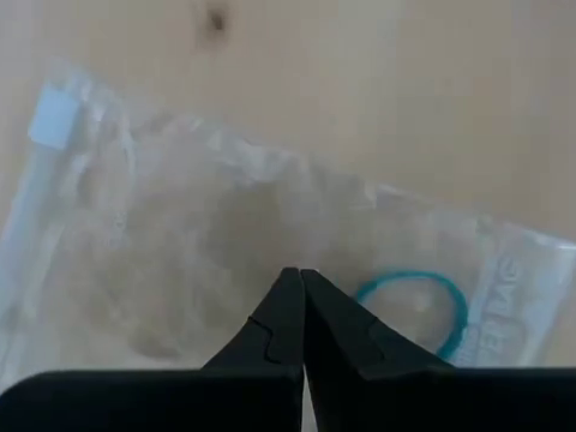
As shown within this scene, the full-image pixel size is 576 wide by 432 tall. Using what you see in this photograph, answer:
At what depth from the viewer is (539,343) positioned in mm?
116

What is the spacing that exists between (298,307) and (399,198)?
5.2 cm

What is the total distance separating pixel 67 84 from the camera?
10.6cm

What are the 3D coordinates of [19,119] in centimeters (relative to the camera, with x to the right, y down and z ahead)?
(-7.6, -2.7, 10.4)

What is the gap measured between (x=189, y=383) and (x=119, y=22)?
10.8 cm

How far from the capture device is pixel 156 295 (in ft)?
0.34

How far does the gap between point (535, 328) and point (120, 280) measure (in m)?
0.12

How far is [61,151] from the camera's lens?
102 mm

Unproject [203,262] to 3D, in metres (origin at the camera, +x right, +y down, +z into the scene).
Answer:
(-0.023, 0.013, 0.106)

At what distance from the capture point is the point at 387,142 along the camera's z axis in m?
0.11

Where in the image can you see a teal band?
(414, 307)

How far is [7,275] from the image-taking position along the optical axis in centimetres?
10.1

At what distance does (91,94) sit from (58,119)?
0.01 m

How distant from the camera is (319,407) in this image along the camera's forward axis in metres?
0.08

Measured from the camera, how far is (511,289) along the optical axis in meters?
0.11
